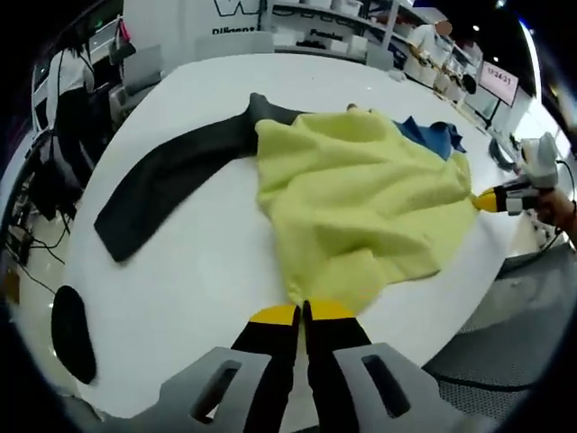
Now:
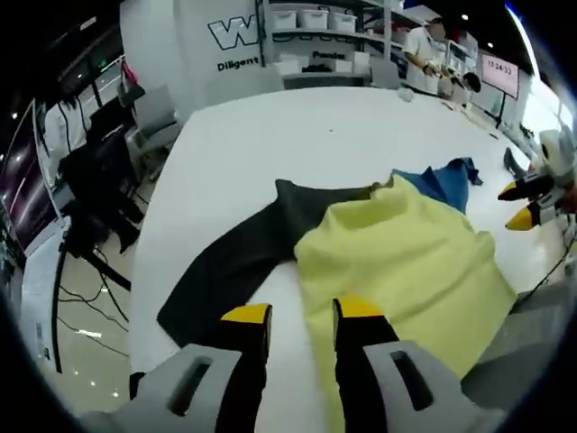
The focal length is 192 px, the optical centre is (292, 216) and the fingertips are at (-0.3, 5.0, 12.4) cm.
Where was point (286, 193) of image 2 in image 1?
[258, 105]
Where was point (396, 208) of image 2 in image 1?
[373, 132]
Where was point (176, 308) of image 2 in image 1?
[115, 209]
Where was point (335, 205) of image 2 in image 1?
[307, 115]
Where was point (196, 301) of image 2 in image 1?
[138, 196]
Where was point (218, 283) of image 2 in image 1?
[166, 175]
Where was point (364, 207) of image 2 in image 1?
[337, 118]
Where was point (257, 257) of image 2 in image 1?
[218, 145]
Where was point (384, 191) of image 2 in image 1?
[361, 111]
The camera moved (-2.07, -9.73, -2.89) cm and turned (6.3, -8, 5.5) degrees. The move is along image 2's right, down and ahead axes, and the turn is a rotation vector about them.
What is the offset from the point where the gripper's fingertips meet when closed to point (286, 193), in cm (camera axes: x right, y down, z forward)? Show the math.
Same point in image 1: (258, 105)
Lens distortion: too large to triangulate
Depth: about 27.8 cm
Right of the camera = (x - centre x) * depth / focal length = (286 - 292) * 27.8 / 192 = -0.9 cm
Down from the camera = (y - centre y) * depth / focal length = (193 - 216) * 27.8 / 192 = -3.3 cm
From the fingertips = (right, down, depth) - fingertips = (-0.9, -3.3, 27.8) - (-0.3, 5.0, 12.4) = (-0.6, -8.3, 15.4) cm
Between the fingers? no
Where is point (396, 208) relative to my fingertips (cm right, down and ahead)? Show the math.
Same point in image 1: (373, 132)
Lens distortion: too large to triangulate
Depth: about 27.2 cm
Right of the camera: about 16.4 cm
Down from the camera: about -1.3 cm
From the fingertips = (right, down, depth) - fingertips = (16.4, -1.3, 27.2) - (-0.3, 5.0, 12.4) = (16.7, -6.3, 14.8) cm
Between the fingers? no
